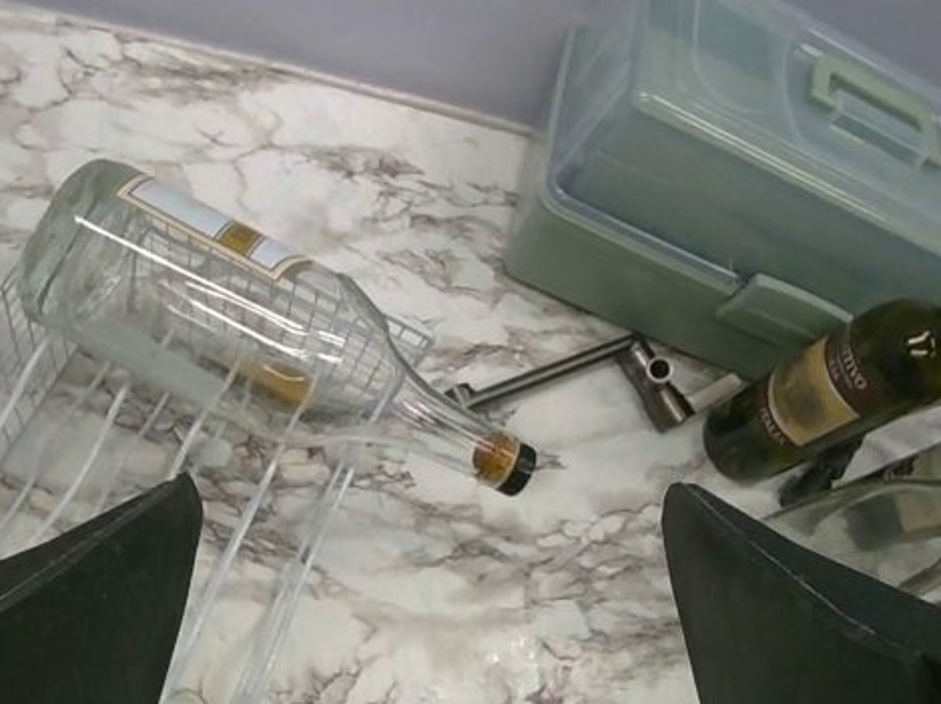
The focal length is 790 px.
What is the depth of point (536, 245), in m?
0.605
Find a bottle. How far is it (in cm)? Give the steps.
Position in the image: (175, 291)
Edge pixels: (41, 222), (528, 477)
Apparent size = sqrt((528 - 41)**2 + (477 - 222)**2) = 550 px
Physical size ~ 25.3 cm
Distance from the camera = focal length * physical size / apparent size = 790 * 25.3 / 550 = 36.3 cm
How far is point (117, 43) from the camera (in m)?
0.615
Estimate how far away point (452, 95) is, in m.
0.710
